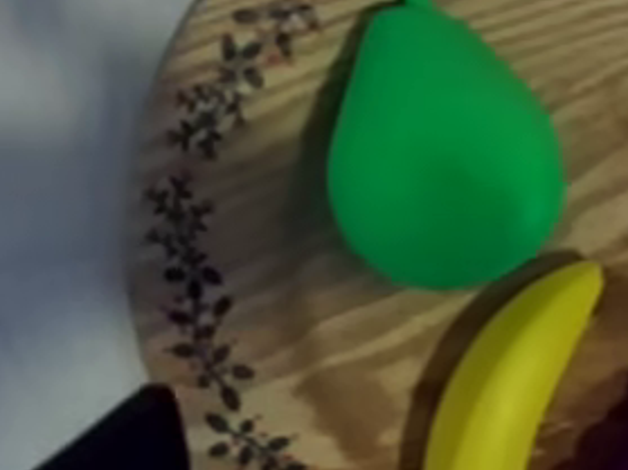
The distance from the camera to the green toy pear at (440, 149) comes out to 9.4 inches.
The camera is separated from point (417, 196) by 9.6 inches.
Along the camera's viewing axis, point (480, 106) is 9.3 inches out.
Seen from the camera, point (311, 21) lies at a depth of 10.9 inches.
